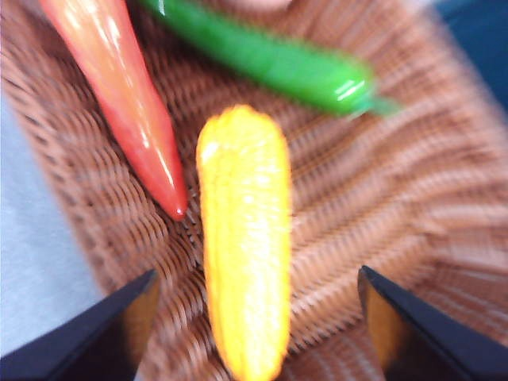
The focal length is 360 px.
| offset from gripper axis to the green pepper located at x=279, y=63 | right 0.4 inches, up 2.6 inches |
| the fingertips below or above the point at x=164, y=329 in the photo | above |
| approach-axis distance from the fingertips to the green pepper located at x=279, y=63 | 4.6 inches |
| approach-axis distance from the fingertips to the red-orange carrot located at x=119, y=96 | 3.6 inches |
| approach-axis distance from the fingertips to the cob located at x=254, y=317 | 1.3 inches |
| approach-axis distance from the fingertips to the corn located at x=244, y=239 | 1.9 inches |
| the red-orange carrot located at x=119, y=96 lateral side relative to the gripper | left |
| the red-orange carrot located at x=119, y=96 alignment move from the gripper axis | left 3.0 inches, up 2.0 inches |
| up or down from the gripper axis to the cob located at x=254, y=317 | down |
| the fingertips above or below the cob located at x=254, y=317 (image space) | above |
